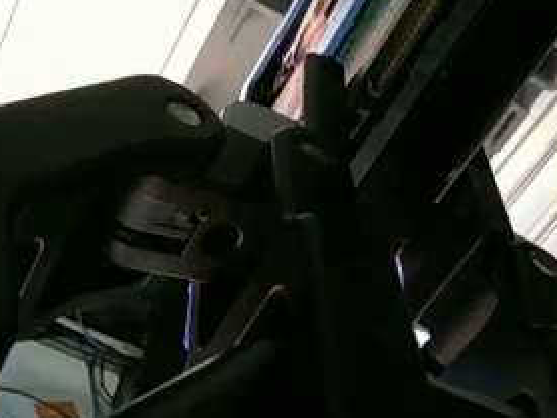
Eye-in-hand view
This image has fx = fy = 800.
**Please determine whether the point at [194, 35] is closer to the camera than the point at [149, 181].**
No

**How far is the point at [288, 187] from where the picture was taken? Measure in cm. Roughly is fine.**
Approximately 11 cm

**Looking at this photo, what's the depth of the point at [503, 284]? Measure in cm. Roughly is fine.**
Approximately 12 cm

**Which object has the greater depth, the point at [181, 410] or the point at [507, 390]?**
The point at [507, 390]

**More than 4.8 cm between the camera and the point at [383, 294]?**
Yes

